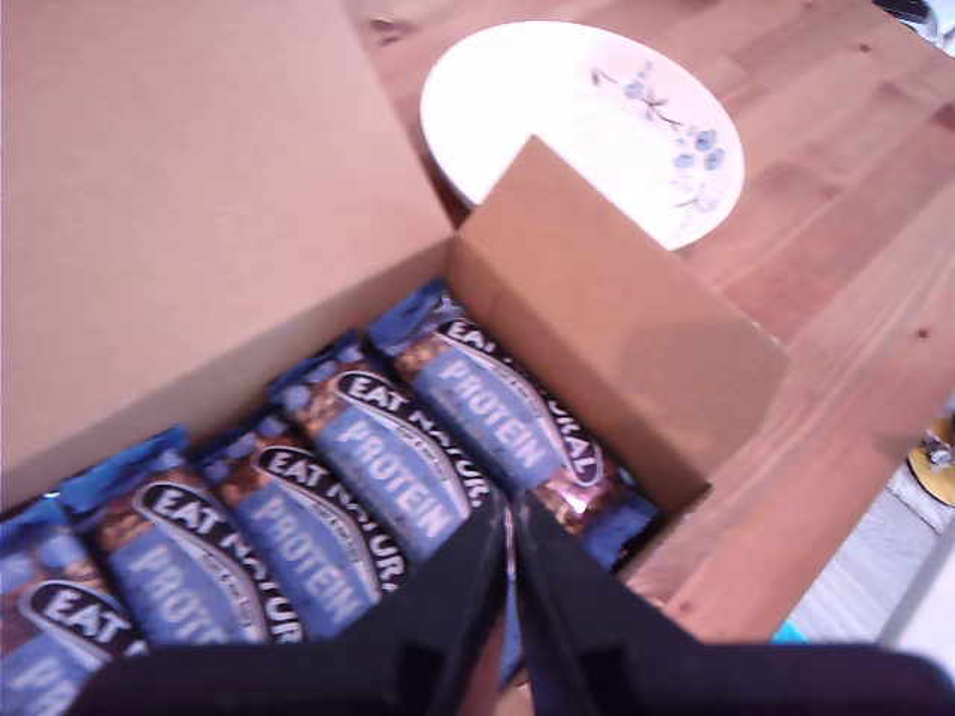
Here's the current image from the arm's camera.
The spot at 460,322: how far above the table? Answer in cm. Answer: 6.1 centimetres
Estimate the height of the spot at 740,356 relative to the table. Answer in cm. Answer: 11.8 centimetres
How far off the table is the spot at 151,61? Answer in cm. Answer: 13.8 centimetres
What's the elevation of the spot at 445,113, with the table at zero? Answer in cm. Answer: 2.6 centimetres
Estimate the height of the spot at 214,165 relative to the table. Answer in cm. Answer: 11.8 centimetres
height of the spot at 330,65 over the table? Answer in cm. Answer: 12.7 centimetres
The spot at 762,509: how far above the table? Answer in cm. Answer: 0.0 centimetres
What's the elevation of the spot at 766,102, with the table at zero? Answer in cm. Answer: 0.0 centimetres
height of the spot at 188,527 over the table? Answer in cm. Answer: 6.0 centimetres
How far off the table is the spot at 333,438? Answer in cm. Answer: 5.7 centimetres
